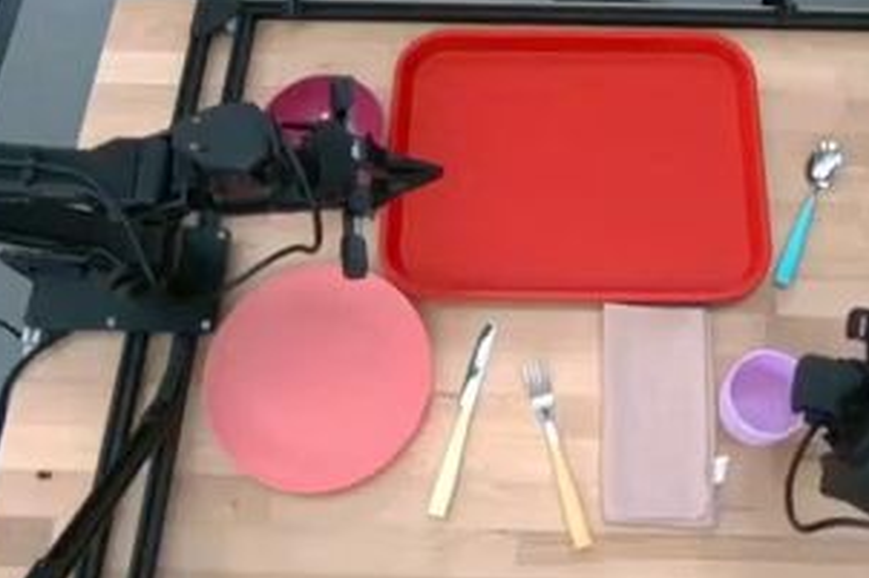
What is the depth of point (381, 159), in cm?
83.0
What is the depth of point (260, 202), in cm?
80.0
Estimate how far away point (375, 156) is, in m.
0.82
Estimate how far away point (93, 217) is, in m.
0.89
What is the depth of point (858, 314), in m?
0.89
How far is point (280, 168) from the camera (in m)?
0.80
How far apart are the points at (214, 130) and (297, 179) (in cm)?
9.7
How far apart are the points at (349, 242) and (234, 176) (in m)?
0.12
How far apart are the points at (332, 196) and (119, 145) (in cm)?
18.4
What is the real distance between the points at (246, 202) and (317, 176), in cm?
7.9
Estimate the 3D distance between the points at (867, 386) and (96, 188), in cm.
69.1
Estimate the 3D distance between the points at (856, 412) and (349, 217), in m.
0.49
